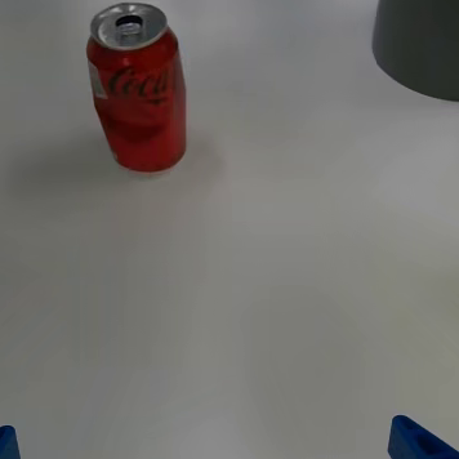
> Teleop here, how wide is the can at (x=137, y=88) so I can set the jaws?
(A) 2.7 inches
(B) 5.7 inches
(C) 12.0 inches
(A) 2.7 inches
> Please, the length of the can at (x=137, y=88)?
(A) 10.8 inches
(B) 5.0 inches
(B) 5.0 inches
> Give me the range from the camera to the can at (x=137, y=88).
(A) 29.1 inches
(B) 14.1 inches
(B) 14.1 inches
